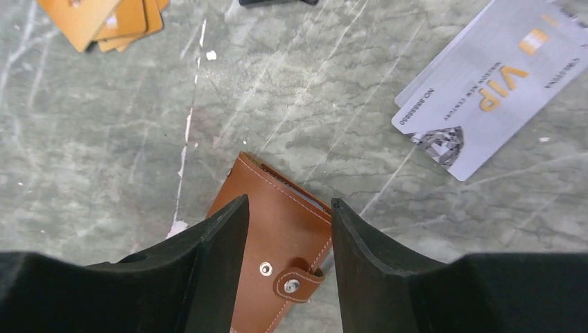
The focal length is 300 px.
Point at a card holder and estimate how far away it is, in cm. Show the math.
Location: (288, 236)
Edge pixels: (258, 159), (288, 310)
Span in the image = sqrt((288 - 258)^2 + (310 - 159)^2) = 154 px
Actual span ≈ 10.0 cm
Depth = focal length * actual span / span in the image = 300 * 10.0 / 154 = 19.5 cm
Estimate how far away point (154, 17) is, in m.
0.200
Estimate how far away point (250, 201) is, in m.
0.188
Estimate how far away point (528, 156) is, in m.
0.165
